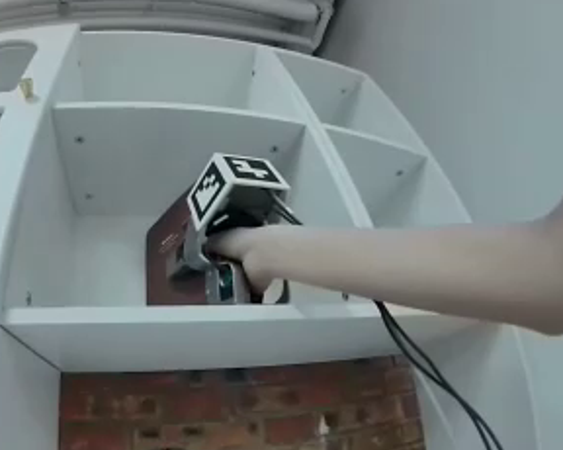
What's the depth to the spot at pixel (x=63, y=421) in millimeters? -> 321
Please determine whether the spot at pixel (x=122, y=331) is closer to the camera than the spot at pixel (x=55, y=239). (Y/N) -> Y
What is the depth value of the spot at pixel (x=128, y=114) in millimeters? -> 387
What distance is the spot at pixel (x=339, y=380) from the camera at in millimeters? -> 601
